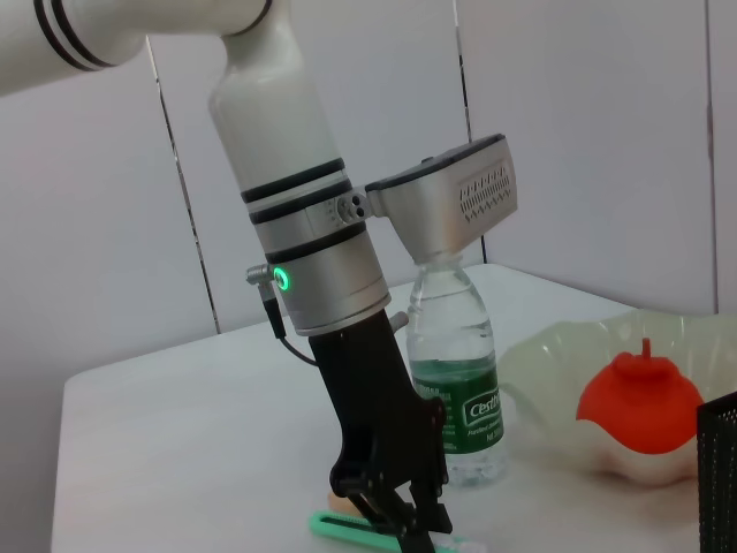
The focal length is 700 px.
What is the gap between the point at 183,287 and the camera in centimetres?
90.3

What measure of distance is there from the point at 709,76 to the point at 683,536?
0.41m

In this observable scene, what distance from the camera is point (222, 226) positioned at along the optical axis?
2.967 ft

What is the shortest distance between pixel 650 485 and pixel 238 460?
1.034 ft

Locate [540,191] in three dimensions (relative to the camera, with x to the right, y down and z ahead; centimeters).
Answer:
(20.9, -11.0, 89.0)

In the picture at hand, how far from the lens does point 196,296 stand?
91.1 centimetres

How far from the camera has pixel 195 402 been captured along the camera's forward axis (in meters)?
0.71

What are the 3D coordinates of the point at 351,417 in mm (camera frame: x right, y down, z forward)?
(-13, 74, 371)

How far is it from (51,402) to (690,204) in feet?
2.50

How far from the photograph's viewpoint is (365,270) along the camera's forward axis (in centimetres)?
36.6

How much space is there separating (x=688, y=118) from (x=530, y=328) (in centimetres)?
26.0

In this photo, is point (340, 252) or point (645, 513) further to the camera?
point (645, 513)

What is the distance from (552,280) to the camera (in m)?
0.92

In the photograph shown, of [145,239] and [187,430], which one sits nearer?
[187,430]

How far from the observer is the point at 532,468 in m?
0.50

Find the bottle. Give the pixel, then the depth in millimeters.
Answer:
(451, 369), 460 millimeters

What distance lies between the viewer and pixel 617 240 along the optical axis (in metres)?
0.79

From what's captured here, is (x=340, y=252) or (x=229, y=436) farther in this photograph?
(x=229, y=436)
